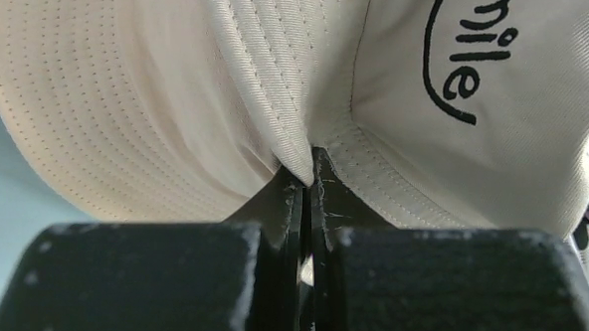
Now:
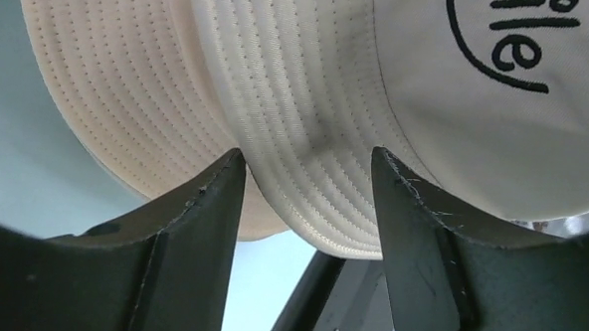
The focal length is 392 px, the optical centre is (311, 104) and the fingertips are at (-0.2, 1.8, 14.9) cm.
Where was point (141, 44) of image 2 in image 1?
[109, 115]
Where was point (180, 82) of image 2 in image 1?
[153, 145]
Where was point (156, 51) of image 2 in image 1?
[125, 120]
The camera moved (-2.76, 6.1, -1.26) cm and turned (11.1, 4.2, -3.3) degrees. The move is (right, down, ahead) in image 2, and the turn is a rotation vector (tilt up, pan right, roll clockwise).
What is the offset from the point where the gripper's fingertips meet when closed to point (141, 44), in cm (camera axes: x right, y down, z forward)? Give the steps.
Same point in image 1: (109, 115)
Lens distortion: small
With the camera's turn undone = (109, 115) rotated by (-11.1, -4.2, 3.3) degrees = (63, 181)
Parallax in y = 181 - 44 = 137 px
Pixels from centre = 181 - 104 = 77 px
Depth = (focal length · move down - pixels from centre · move ahead) / parallax = (392 · 6.1 - 77 · (-1.26)) / 137 = (2391.2 - (-97.02)) / 137 = 2488.22 / 137 = 18.2 cm
Right of the camera = (x - centre x) · depth / focal length = (141 - 311) · 18.2 / 392 = -7.9 cm
Down from the camera = (y - centre y) · depth / focal length = (44 - 104) · 18.2 / 392 = -2.8 cm
From the fingertips = (right, down, depth) - fingertips = (-7.9, -2.8, 18.2) - (-0.2, 1.8, 14.9) = (-7.7, -4.6, 3.3) cm
Between the fingers? no
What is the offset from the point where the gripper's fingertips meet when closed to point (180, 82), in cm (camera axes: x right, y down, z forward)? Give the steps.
Same point in image 1: (153, 145)
Lens distortion: small
With the camera's turn undone = (153, 145) rotated by (-11.1, -4.2, 3.3) degrees = (107, 216)
Parallax in y = 216 - 82 = 134 px
Pixels from centre = 216 - 104 = 112 px
Depth = (focal length · move down - pixels from centre · move ahead) / parallax = (392 · 6.1 - 112 · (-1.26)) / 134 = (2391.2 - (-141.12)) / 134 = 2532.32 / 134 = 18.9 cm
Right of the camera = (x - centre x) · depth / focal length = (180 - 311) · 18.9 / 392 = -6.3 cm
Down from the camera = (y - centre y) · depth / focal length = (82 - 104) · 18.9 / 392 = -1.1 cm
From the fingertips = (right, down, depth) - fingertips = (-6.3, -1.1, 18.9) - (-0.2, 1.8, 14.9) = (-6.1, -2.9, 4.0) cm
Between the fingers? no
